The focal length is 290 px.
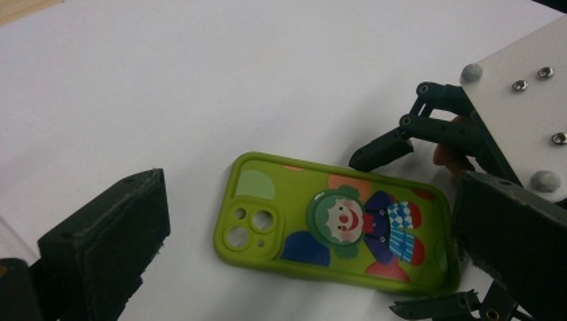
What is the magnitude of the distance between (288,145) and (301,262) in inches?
3.57

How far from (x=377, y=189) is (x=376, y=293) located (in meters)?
0.067

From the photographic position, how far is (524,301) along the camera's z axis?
0.221 ft

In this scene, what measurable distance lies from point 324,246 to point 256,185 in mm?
58

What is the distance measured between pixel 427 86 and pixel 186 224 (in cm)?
17.6

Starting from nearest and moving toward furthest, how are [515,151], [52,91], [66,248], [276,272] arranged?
[66,248], [515,151], [276,272], [52,91]

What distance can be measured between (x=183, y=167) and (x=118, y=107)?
0.257ft

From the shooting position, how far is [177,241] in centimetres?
17.9

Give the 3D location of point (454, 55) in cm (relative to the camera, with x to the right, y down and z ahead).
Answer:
(18.4, -11.2, 30.7)

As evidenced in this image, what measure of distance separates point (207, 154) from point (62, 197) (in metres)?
0.096

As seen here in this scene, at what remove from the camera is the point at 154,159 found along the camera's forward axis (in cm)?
20.7

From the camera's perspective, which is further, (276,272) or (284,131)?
(284,131)

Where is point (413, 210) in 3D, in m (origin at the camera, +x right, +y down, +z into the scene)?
(0.089, 0.034, 0.194)

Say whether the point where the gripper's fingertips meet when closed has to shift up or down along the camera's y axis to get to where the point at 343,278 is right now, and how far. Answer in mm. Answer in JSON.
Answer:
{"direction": "down", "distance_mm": 62}

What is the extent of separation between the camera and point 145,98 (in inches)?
9.22

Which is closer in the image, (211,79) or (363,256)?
(363,256)

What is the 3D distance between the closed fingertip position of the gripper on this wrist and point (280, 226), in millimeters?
76

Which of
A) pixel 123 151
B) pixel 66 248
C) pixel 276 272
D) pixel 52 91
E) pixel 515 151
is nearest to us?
pixel 66 248

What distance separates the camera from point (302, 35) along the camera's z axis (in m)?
0.298

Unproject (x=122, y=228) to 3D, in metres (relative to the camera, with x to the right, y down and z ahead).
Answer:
(-0.037, 0.016, 0.067)

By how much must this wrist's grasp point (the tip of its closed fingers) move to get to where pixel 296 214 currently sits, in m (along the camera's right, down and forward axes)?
(-0.002, 0.028, 0.072)

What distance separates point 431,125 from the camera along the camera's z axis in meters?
0.171

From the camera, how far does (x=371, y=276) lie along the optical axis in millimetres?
169

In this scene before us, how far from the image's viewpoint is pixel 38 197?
0.184 metres

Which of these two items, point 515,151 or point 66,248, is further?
point 515,151

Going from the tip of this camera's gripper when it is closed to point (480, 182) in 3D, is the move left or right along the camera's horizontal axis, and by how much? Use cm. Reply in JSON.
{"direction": "right", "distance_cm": 4.3}

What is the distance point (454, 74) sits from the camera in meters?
0.290
